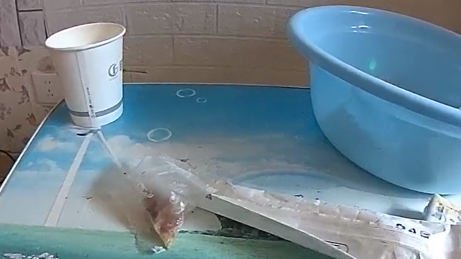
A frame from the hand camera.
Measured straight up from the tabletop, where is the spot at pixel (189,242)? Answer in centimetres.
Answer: 0.0
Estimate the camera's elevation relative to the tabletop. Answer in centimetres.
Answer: 18.2
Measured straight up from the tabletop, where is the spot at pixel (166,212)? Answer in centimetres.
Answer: 1.9
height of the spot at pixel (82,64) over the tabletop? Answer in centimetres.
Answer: 6.5
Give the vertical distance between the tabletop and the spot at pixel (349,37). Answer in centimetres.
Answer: 6.5
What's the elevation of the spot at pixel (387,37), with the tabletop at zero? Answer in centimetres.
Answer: 6.7
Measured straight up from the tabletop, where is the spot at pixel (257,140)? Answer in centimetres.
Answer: 0.0
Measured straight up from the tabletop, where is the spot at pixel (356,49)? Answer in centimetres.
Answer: 5.3
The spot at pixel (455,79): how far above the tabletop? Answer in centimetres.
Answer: 4.8
